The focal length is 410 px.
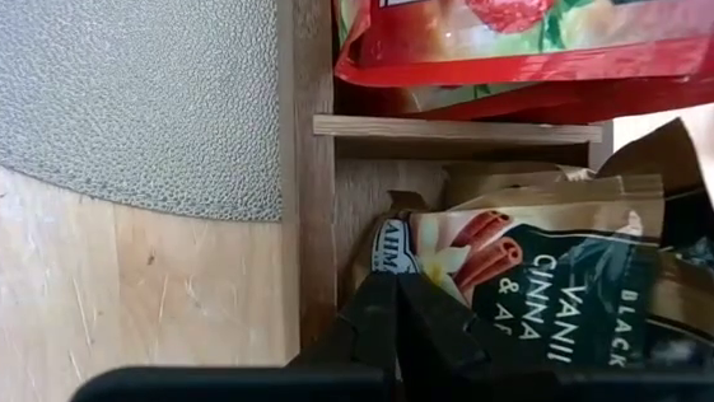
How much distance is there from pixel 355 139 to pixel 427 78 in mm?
23

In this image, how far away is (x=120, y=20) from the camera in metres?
0.104

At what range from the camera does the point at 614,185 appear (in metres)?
0.087

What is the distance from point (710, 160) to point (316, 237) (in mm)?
154

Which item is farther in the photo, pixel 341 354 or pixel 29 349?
pixel 29 349

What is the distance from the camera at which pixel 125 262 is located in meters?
0.106

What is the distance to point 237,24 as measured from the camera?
111mm

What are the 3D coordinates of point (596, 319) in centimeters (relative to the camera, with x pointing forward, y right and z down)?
(8.4, 4.9, 2.4)

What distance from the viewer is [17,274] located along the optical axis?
3.96 inches

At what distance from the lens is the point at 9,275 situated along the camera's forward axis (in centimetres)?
10.0

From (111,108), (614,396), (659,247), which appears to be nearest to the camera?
(614,396)

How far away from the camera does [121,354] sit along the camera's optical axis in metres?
0.107

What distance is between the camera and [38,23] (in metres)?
0.100

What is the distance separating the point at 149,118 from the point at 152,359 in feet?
0.211

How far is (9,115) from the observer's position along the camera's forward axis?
99 millimetres

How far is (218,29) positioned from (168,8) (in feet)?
0.043

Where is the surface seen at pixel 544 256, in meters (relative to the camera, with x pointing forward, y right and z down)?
(0.088, 0.040, 0.012)

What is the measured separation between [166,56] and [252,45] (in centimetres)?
2.3

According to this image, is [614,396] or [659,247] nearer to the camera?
[614,396]

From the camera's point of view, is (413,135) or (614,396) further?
(413,135)

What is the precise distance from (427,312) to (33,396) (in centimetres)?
10.4

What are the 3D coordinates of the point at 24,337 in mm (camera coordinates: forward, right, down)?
(101, -84, 35)

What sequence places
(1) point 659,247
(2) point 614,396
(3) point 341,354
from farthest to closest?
(1) point 659,247
(3) point 341,354
(2) point 614,396
